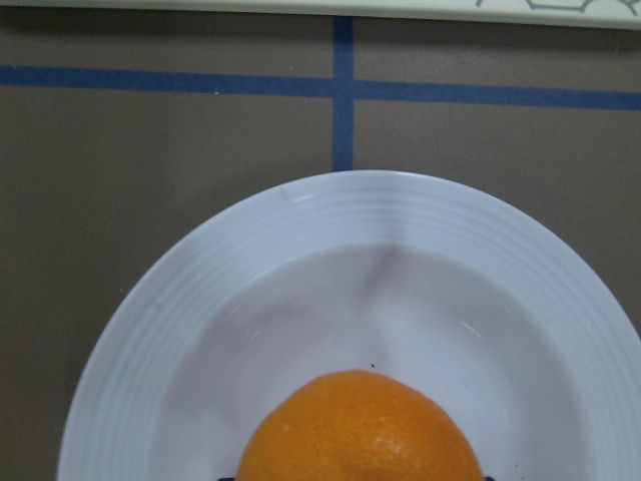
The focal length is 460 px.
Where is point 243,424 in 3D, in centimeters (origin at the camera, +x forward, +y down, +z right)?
(18.9, 7.4, -3.1)

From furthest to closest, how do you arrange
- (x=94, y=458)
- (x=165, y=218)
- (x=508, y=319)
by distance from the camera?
(x=165, y=218), (x=508, y=319), (x=94, y=458)

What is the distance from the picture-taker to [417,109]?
0.225 meters

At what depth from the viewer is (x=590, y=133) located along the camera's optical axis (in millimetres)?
229

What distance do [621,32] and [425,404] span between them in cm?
21.7

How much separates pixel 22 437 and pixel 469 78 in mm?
259

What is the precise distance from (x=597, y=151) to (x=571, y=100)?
1.12 inches

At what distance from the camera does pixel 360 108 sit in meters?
0.224

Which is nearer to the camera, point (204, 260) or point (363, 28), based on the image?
point (204, 260)

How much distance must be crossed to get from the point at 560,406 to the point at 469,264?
0.066 meters

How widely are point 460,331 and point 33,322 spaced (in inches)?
7.22

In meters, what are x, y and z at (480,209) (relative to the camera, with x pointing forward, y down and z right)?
(0.184, -0.013, 0.063)

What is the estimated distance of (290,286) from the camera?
18.8cm

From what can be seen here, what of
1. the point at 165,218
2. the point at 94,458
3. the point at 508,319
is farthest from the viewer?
the point at 165,218

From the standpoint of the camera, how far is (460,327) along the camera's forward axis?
19.5 centimetres

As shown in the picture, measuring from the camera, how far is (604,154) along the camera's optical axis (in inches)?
8.95

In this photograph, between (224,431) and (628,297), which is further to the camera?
(628,297)

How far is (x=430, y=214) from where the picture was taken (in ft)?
0.606

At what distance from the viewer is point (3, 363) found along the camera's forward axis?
19.8 cm

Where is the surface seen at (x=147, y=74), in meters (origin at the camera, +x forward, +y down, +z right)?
(0.220, -0.080, -0.082)

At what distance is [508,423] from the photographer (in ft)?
0.630

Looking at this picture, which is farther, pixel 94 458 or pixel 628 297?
pixel 628 297

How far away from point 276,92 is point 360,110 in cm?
4.1
